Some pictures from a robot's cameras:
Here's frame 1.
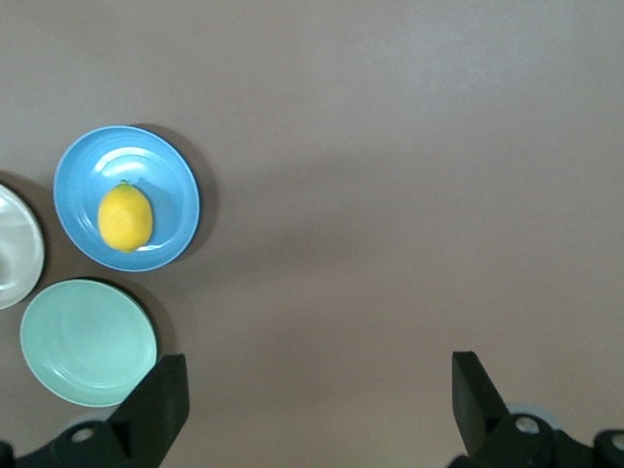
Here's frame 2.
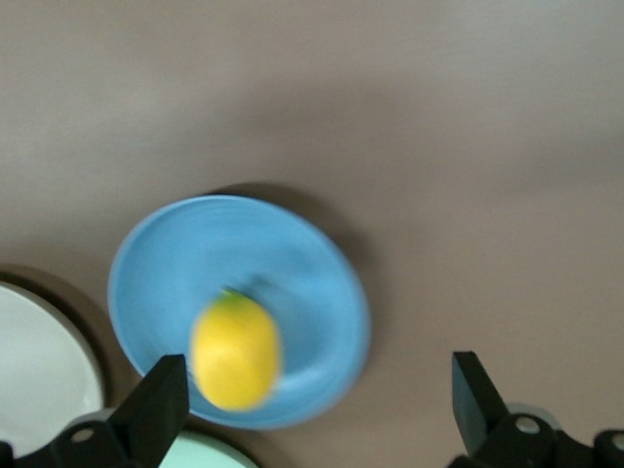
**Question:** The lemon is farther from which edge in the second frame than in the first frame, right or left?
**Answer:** Left

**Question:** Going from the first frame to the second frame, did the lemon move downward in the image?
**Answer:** Yes

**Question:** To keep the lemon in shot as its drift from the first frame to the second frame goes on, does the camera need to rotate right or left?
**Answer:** Right

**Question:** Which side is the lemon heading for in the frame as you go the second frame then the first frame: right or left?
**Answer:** Left

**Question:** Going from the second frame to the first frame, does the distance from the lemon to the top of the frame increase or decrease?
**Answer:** Decrease

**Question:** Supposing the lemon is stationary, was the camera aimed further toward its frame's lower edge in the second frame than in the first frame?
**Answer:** No

